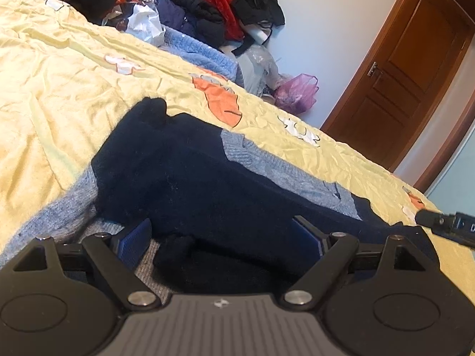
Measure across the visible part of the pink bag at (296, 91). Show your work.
Real size ≈ 27.9 cm
Opposite edges: (290, 79), (306, 111)
Apparent size = √((306 − 290)² + (111 − 79)²) = 36 px
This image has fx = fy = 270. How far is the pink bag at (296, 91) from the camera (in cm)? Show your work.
Distance = focal length × real size / apparent size = 270 × 27.9 / 36 = 209.2 cm
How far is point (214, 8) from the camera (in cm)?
139.7
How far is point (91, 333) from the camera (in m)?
0.043
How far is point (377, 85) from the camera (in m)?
2.011
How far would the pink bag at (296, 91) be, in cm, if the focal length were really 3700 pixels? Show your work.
Distance = focal length × real size / apparent size = 3700 × 27.9 / 36 = 2867.5 cm
